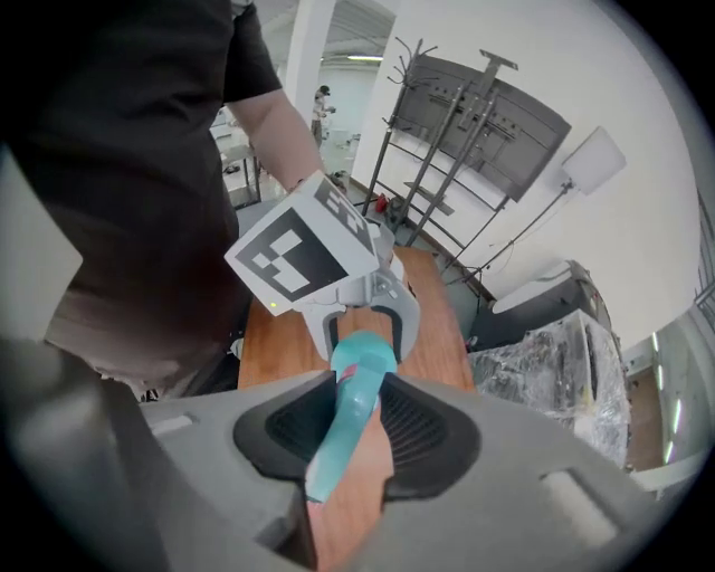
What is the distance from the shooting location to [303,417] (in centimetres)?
7.2

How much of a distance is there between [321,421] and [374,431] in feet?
1.01

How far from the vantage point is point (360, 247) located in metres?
0.09

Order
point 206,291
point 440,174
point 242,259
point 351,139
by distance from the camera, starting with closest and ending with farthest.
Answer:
point 242,259 < point 206,291 < point 440,174 < point 351,139

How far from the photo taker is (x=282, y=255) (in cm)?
8.8

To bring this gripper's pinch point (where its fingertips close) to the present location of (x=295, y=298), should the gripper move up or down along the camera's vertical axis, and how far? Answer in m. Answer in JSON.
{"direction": "up", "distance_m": 0.045}

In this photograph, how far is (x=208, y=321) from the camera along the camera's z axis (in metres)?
0.22

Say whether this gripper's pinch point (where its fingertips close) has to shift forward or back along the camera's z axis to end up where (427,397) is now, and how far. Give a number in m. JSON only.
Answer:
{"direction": "back", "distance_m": 0.036}

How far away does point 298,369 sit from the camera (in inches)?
12.73

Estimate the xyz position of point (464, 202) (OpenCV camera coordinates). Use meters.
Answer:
(0.846, -0.691, 1.156)

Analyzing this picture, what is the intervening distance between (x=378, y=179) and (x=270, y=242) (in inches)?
76.32

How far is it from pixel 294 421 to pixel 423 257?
24.62 inches

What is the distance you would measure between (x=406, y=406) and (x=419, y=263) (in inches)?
21.83

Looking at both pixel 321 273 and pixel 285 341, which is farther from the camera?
pixel 285 341

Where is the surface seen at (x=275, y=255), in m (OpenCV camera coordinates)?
(-0.047, -0.018, 0.088)

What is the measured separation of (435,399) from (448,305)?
51.1 cm

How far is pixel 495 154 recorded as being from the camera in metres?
0.73

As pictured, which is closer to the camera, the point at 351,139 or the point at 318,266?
the point at 318,266

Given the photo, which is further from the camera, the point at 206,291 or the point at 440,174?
the point at 440,174

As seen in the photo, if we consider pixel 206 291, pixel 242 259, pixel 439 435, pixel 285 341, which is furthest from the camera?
pixel 285 341

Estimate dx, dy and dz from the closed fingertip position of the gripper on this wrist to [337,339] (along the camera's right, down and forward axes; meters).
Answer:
(-0.020, 0.011, 0.099)

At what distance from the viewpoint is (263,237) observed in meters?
0.08

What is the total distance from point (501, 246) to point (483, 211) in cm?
32.1

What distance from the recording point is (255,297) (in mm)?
373

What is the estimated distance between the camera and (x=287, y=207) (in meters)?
0.07

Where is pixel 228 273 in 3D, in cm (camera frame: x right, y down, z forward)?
(-23.8, -2.7, 26.1)

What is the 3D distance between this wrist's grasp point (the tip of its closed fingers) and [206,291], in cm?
26.0
